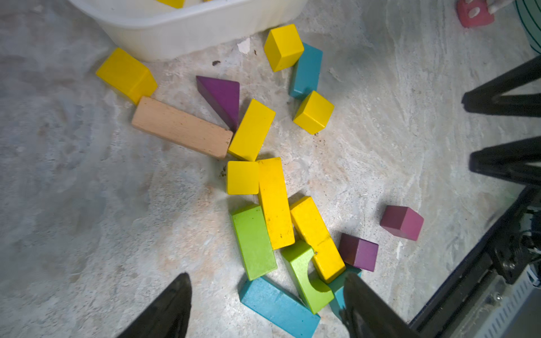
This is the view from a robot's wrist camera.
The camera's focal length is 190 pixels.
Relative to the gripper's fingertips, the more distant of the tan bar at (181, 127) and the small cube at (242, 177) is the tan bar.
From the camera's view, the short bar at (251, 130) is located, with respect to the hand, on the left.
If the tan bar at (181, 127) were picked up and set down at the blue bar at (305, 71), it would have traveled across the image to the right.
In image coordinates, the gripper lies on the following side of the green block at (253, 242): right.
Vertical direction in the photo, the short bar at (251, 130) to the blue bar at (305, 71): up.
